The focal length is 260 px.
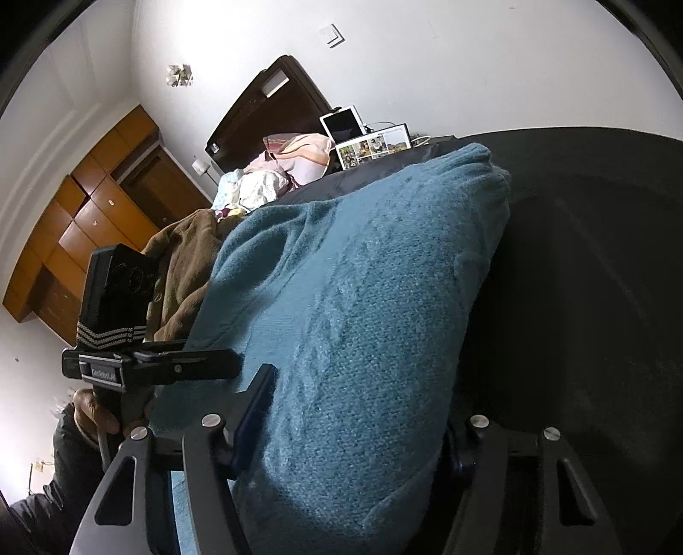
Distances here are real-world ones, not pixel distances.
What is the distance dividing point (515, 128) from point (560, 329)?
0.844 metres

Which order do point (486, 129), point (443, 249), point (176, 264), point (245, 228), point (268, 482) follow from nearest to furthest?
point (268, 482) → point (443, 249) → point (245, 228) → point (176, 264) → point (486, 129)

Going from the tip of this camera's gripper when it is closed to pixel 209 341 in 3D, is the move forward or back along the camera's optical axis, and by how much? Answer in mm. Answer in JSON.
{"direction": "forward", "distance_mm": 46}

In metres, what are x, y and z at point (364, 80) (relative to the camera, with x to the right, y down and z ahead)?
(0.080, -0.851, 0.747)

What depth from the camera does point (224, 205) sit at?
1487 millimetres

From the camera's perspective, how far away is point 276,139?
1242mm

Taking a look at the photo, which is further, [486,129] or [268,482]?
[486,129]

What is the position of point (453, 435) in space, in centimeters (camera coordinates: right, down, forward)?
(3.6, 4.3, 7.2)

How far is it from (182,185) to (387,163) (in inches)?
166.81

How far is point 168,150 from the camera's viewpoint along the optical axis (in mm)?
2862

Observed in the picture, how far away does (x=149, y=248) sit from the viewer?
0.331 m

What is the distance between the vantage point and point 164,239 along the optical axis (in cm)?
34.0

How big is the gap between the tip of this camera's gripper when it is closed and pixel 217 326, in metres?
0.108

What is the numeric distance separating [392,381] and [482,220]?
95 mm

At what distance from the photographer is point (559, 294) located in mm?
118

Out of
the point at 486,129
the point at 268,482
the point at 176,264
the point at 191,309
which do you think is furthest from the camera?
the point at 486,129

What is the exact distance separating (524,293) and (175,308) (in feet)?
1.349

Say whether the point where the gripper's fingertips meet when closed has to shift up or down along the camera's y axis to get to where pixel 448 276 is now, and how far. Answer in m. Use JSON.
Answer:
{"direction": "up", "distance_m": 0.046}

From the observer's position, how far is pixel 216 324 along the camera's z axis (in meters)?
0.180

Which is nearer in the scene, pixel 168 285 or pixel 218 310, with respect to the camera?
pixel 218 310

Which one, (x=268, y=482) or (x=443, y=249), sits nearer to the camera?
(x=268, y=482)

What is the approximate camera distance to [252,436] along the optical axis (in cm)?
7.7

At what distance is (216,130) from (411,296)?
91.77 inches

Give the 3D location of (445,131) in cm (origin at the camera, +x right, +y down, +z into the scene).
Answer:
(36.8, -61.9, 76.3)

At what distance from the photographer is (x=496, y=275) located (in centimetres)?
15.2

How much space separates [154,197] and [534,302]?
4516 millimetres

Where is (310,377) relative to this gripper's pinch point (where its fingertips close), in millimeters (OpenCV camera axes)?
(-12, -12, -45)
